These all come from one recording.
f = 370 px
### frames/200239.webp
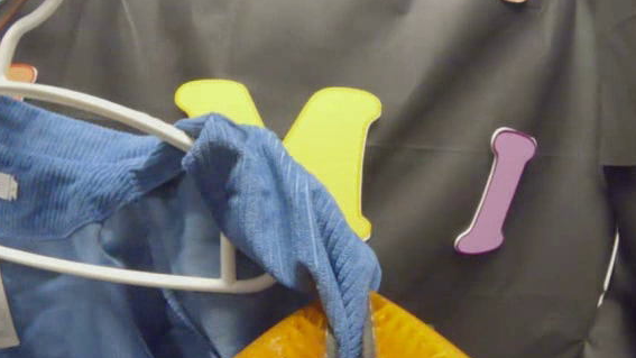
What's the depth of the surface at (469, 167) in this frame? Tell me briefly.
The depth is 64.3 cm.
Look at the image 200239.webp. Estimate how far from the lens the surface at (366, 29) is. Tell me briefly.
Approximately 60.6 cm.
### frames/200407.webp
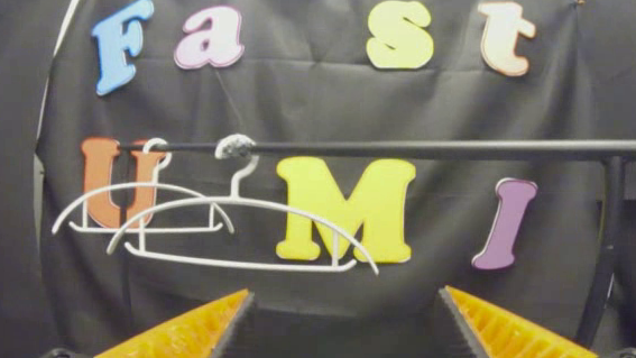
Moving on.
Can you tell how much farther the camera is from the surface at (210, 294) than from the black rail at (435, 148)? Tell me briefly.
My estimate is 64.3 cm.
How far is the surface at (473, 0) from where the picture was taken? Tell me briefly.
Roughly 93.2 cm.
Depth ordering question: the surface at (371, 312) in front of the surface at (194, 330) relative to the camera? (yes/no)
No.
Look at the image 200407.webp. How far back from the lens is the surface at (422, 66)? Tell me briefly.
Roughly 92.5 cm.
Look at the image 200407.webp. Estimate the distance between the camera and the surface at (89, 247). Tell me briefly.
I'd say 93.9 cm.
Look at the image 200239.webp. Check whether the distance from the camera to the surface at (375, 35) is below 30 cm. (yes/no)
No.
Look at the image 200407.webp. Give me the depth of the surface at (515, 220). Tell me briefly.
Roughly 88.8 cm from the viewpoint.
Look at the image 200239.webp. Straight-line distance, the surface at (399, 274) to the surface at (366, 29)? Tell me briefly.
Around 52.6 cm.
